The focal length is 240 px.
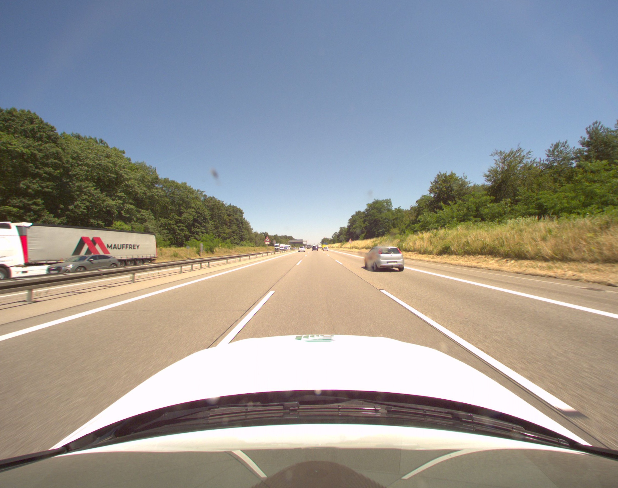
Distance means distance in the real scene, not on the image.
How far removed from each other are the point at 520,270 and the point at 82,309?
55.6ft

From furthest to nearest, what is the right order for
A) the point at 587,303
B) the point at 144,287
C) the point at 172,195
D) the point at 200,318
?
the point at 172,195, the point at 144,287, the point at 587,303, the point at 200,318

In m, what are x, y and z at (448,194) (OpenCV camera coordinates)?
(31.06, -10.81, 53.23)

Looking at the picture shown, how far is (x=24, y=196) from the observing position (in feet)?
121

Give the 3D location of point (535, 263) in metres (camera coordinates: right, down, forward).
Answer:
(11.90, 0.99, 12.47)

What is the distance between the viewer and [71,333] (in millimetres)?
4446

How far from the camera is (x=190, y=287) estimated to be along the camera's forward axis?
358 inches

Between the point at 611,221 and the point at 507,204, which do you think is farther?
the point at 507,204

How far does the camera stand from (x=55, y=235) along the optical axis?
18.9 m

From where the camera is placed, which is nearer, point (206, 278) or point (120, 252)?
point (206, 278)

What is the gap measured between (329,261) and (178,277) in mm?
13502

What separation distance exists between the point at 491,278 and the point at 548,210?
27.8 metres

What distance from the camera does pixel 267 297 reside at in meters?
7.14

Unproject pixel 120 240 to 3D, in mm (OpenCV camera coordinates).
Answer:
(-19553, -385, 25125)

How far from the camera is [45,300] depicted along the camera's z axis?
745 centimetres

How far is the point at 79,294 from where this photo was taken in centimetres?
824

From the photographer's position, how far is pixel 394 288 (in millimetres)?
8313

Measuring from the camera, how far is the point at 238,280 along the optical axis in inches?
424

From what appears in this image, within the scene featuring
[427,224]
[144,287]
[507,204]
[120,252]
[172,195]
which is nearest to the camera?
[144,287]

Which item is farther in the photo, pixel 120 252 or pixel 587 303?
pixel 120 252

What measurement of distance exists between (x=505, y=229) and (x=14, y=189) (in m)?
62.2

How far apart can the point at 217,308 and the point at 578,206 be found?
32.5 metres

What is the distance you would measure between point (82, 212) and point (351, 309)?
59.0 m
